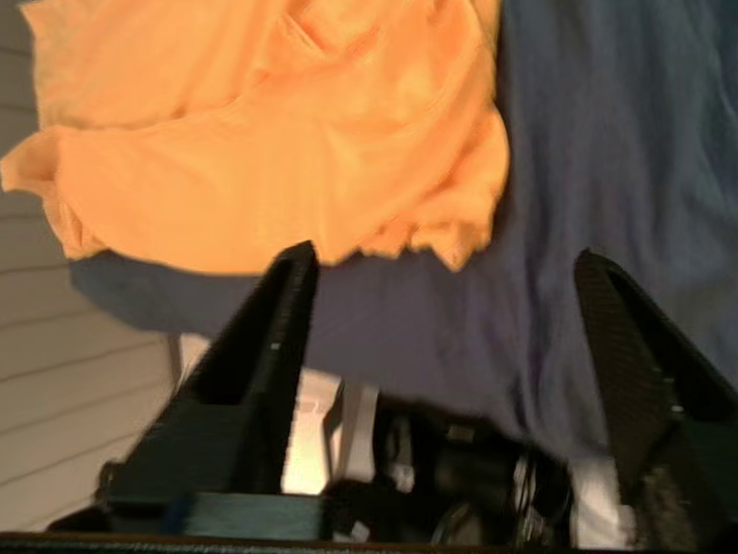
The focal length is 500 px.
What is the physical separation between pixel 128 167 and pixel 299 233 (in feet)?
0.750

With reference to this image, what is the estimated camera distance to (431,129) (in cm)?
26.5

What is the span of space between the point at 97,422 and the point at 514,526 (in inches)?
47.69

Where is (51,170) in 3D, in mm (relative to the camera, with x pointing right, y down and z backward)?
(-331, -111, -537)

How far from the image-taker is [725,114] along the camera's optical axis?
0.201 meters

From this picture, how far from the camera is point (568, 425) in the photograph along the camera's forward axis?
0.912 feet

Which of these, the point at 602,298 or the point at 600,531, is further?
the point at 600,531

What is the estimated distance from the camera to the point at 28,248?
129.6 centimetres

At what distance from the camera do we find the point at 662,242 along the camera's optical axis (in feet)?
0.729

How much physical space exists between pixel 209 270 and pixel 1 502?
1.309 meters

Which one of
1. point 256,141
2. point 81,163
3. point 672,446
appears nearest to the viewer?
point 672,446

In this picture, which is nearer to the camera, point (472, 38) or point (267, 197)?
point (472, 38)

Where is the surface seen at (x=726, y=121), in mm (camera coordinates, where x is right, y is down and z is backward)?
(155, -68, -202)

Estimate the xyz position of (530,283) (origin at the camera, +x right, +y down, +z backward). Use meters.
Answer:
(0.089, 0.004, -0.267)

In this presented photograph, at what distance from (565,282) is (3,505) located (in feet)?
5.198

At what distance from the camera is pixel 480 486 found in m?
0.739

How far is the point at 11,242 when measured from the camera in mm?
1270

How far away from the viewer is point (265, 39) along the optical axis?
328 mm

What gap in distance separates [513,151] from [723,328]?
13.2 cm

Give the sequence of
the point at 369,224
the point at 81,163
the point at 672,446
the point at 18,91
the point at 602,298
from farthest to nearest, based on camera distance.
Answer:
the point at 18,91, the point at 81,163, the point at 369,224, the point at 602,298, the point at 672,446

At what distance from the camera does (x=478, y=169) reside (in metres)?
0.262

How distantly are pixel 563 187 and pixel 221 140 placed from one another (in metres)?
0.268

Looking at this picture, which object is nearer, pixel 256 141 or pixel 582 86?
pixel 582 86
